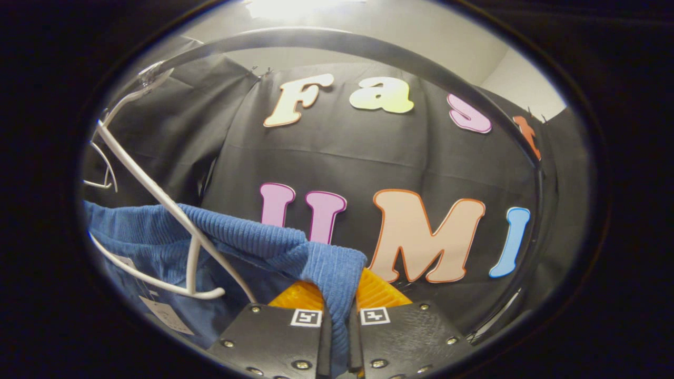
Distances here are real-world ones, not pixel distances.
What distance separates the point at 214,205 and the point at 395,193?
0.658 metres

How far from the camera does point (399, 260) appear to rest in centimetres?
39.6

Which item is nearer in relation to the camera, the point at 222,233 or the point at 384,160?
the point at 222,233

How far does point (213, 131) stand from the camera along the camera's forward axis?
0.558 m

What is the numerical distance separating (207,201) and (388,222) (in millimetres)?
696

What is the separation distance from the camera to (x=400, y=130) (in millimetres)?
468

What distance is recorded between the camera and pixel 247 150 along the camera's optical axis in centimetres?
56.8

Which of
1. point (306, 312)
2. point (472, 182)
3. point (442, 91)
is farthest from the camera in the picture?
point (442, 91)

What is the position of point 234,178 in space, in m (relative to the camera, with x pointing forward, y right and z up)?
(0.547, -0.391, 0.063)

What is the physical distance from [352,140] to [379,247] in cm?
35.7

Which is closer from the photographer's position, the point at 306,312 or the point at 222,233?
the point at 306,312

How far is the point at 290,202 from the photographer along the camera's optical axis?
0.479m

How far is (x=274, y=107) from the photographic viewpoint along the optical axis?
0.606 metres

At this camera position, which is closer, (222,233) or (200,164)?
(222,233)

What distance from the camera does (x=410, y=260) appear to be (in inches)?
15.37

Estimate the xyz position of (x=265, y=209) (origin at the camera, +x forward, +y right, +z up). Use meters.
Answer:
(0.490, -0.228, -0.058)

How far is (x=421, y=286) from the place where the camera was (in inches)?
14.77

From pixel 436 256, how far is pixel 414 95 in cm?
63.5

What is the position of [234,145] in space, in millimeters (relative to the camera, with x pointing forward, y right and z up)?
(597, -448, 237)

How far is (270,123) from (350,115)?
1.052 feet

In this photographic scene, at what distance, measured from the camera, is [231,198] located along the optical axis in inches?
20.79

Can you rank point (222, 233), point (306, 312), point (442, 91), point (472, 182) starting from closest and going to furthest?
1. point (306, 312)
2. point (222, 233)
3. point (472, 182)
4. point (442, 91)

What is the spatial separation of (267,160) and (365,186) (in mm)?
346
